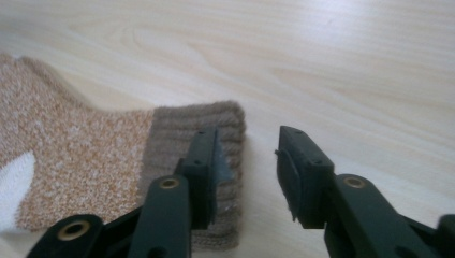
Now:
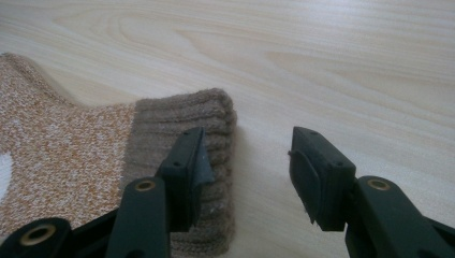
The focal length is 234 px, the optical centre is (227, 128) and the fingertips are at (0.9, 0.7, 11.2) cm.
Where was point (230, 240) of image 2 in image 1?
[240, 236]
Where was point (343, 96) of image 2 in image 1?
[341, 111]
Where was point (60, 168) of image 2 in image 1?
[81, 167]
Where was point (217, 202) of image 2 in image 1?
[231, 201]
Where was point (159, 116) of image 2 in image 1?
[177, 123]
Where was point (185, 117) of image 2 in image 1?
[202, 125]
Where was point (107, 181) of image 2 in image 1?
[126, 180]
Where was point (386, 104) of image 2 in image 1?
[379, 120]
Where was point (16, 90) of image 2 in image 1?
[38, 93]
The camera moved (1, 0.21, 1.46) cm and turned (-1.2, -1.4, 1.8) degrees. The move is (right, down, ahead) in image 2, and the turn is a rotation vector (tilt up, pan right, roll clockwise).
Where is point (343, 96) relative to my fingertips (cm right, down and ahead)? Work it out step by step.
Same point in image 1: (341, 111)
Lens distortion: small
Corrected for the turn = (341, 111) rotated by (1.2, 1.4, -1.8) degrees = (348, 102)
Parallax in y = 102 - 96 = 6 px, too small to triangulate
Depth by eye ~ 15.4 cm
Right of the camera = (x - centre x) * depth / focal length = (343 - 227) * 15.4 / 234 = 7.6 cm
Down from the camera = (y - centre y) * depth / focal length = (96 - 128) * 15.4 / 234 = -2.1 cm
Offset = (right, down, depth) - fingertips = (7.6, -2.1, 15.4) - (0.9, 0.7, 11.2) = (6.7, -2.8, 4.2) cm
Between the fingers? no
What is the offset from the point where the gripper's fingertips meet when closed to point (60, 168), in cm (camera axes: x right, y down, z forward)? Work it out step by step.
Same point in image 1: (81, 167)
Lens distortion: small
Corrected for the turn = (81, 167) rotated by (1.2, 1.4, -1.8) degrees = (90, 166)
Parallax in x = 90 - 60 = 30 px
Pixels from centre = 90 - 227 = -137 px
Depth = (focal length * move right - pixels from centre * move ahead) / parallax = (234 * 1 - (-137) * 1.46) / 30 = (234 - (-200.02)) / 30 = 434.02 / 30 = 14.5 cm
Right of the camera = (x - centre x) * depth / focal length = (60 - 227) * 14.5 / 234 = -10.3 cm
Down from the camera = (y - centre y) * depth / focal length = (168 - 128) * 14.5 / 234 = 2.5 cm
Offset = (right, down, depth) - fingertips = (-10.3, 2.5, 14.5) - (0.9, 0.7, 11.2) = (-11.2, 1.8, 3.3) cm
Between the fingers? no
